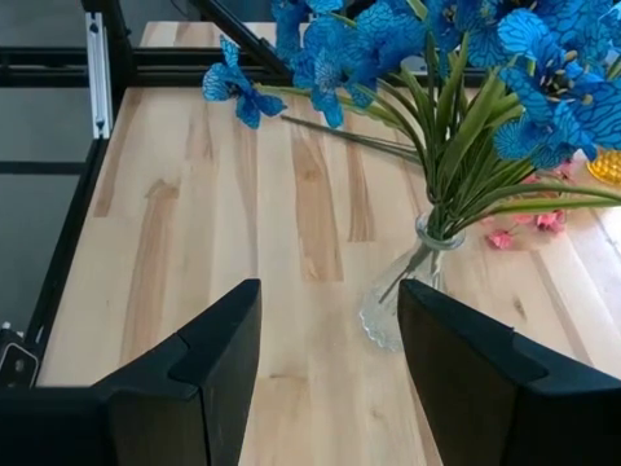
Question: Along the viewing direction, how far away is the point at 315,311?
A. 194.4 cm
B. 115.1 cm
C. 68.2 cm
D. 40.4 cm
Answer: D. 40.4 cm

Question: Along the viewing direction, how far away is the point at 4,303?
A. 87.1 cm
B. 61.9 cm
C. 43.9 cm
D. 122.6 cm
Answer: D. 122.6 cm

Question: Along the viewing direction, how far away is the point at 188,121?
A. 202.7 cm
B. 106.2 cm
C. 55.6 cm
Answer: C. 55.6 cm

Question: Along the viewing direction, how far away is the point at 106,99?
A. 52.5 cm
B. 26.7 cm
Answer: A. 52.5 cm

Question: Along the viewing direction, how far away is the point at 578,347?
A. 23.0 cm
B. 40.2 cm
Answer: B. 40.2 cm

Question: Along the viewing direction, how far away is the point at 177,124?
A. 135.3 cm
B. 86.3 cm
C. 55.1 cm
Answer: C. 55.1 cm

